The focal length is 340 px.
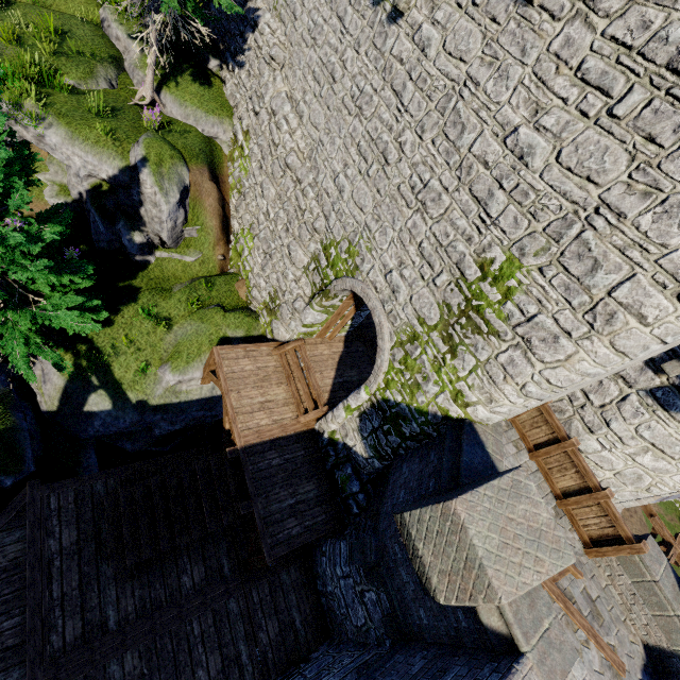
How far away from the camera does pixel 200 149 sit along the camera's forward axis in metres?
11.9

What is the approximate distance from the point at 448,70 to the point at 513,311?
4.86m

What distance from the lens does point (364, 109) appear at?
8477 mm

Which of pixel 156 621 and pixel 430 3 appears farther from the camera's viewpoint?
pixel 156 621

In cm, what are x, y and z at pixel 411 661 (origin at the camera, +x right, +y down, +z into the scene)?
(121, 544, 575)

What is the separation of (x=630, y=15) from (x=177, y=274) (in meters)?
12.8

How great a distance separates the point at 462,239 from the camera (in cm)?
655

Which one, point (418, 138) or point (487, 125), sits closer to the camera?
point (487, 125)

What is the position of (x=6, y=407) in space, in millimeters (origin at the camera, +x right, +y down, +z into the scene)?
(-9253, 1874, 9445)

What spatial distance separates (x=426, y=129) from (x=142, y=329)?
1006 centimetres

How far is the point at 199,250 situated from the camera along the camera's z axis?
12.6m

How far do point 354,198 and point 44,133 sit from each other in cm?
916

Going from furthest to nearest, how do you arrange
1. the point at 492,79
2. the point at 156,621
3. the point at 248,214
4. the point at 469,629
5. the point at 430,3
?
the point at 248,214, the point at 156,621, the point at 430,3, the point at 492,79, the point at 469,629

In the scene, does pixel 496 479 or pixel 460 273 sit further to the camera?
pixel 460 273

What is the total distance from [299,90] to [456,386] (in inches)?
408

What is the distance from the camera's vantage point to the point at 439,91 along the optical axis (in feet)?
22.2

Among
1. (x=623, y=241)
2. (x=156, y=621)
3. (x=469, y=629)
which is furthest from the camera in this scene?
(x=156, y=621)

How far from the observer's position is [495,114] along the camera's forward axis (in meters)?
5.90

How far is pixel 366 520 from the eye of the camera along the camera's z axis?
9016 millimetres

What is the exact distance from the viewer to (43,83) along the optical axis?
991 cm

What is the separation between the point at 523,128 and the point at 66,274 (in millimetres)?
10327

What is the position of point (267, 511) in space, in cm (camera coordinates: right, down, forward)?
(-187, 441, 874)

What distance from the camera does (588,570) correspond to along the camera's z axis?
7652mm
